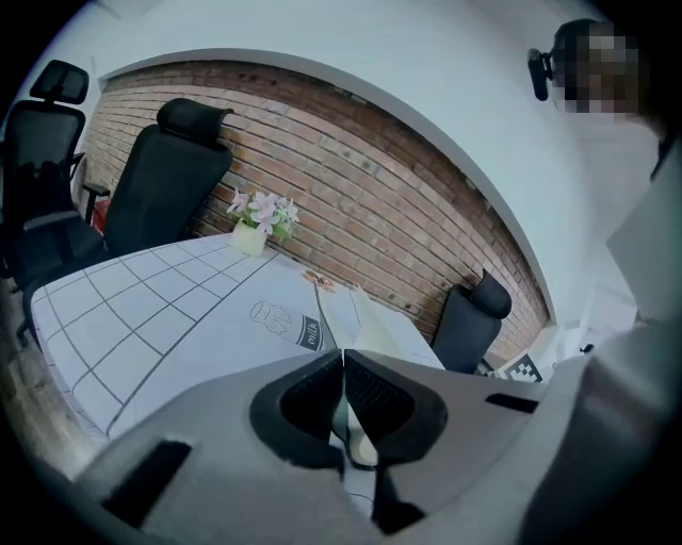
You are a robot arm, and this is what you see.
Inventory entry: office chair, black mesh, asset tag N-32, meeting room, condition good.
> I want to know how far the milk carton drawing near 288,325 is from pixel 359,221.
approx. 18.9 inches
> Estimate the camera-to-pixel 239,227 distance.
approx. 15.5 inches
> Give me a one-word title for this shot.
Gripper
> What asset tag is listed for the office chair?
The office chair's asset tag is N-32.
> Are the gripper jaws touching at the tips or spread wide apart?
The jaws are close together, with their tips nearly meeting in the middle.
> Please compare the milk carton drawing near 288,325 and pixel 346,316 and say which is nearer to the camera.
the milk carton drawing near 288,325
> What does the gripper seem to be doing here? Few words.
Handling a pale item at the table
